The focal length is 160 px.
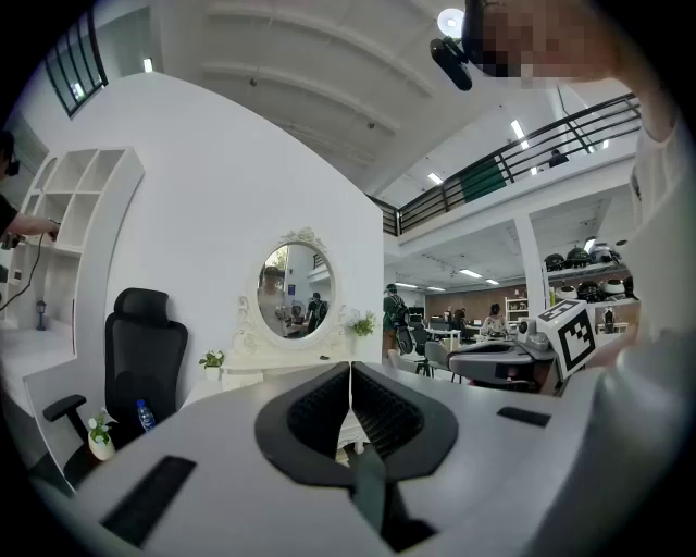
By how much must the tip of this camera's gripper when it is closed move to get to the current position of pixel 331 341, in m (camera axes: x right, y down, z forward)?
(-0.112, 0.341, 0.866)

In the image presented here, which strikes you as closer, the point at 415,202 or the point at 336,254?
the point at 336,254

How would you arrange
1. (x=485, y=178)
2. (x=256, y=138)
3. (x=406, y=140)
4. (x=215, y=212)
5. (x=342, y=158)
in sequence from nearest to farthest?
1. (x=215, y=212)
2. (x=256, y=138)
3. (x=485, y=178)
4. (x=406, y=140)
5. (x=342, y=158)

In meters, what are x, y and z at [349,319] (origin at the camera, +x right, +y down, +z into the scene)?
(0.012, 0.276, 1.066)

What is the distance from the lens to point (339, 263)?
43.18 inches

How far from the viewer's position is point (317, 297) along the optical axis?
103.5cm

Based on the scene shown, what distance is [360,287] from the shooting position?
1186mm

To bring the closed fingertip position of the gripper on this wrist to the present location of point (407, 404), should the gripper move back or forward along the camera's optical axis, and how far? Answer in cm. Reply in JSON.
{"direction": "back", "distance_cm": 5.3}

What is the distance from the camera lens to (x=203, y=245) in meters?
0.71

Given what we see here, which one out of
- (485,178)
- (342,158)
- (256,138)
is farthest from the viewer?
(342,158)

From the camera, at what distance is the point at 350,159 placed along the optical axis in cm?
436.1

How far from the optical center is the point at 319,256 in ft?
3.51

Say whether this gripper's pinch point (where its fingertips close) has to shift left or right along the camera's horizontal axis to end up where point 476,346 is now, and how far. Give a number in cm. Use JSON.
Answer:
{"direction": "right", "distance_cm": 18.9}

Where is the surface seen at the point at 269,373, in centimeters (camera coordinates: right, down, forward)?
(-37.4, 45.7, 67.1)

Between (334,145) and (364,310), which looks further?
(334,145)

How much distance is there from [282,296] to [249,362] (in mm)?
397

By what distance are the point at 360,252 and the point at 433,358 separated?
1950 millimetres

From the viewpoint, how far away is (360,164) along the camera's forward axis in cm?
453.8

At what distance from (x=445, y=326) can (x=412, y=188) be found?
5.32 m

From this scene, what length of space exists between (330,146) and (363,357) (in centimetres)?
531.2

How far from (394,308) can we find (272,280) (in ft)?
8.04

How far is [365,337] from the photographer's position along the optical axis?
3.668 feet

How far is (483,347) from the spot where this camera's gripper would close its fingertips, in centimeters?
21.9

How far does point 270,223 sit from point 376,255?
841 mm

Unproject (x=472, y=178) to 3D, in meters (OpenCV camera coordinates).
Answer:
(2.504, -1.990, 2.529)

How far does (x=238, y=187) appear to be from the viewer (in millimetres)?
846
